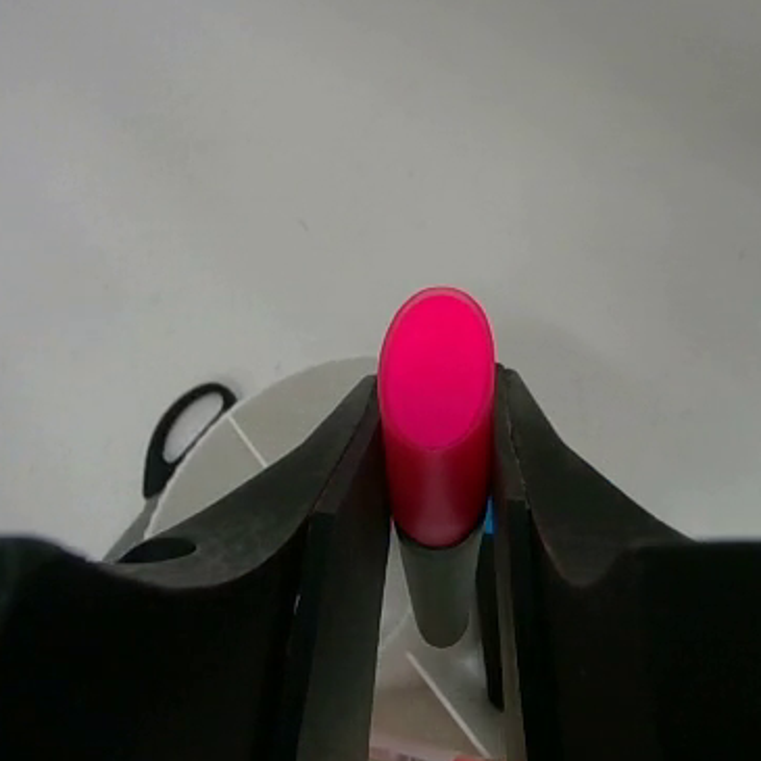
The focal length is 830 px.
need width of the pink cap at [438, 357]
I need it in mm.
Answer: 15 mm
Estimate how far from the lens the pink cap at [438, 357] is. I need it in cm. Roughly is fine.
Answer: 12 cm
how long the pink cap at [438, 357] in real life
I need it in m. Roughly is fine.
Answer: 0.04 m
